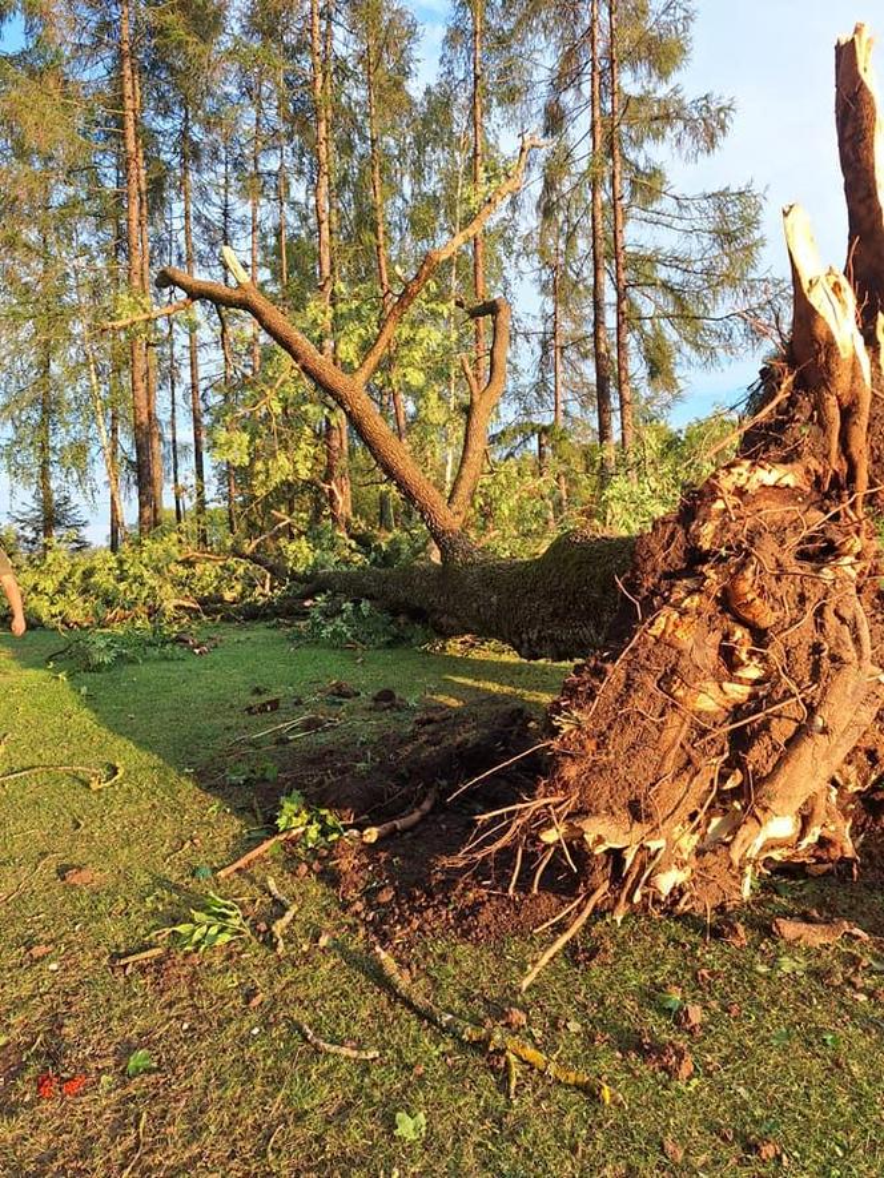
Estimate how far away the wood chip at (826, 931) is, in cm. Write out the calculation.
Endpoints: (772, 931), (869, 936)
Real span ~ 30.0 cm
Span in the image = sqrt((869 - 772)**2 + (936 - 931)**2) = 97 px
Focal length ~ 790 px
Distance = focal length * real span / span in the image = 790 * 30.0 / 97 = 244.3 cm
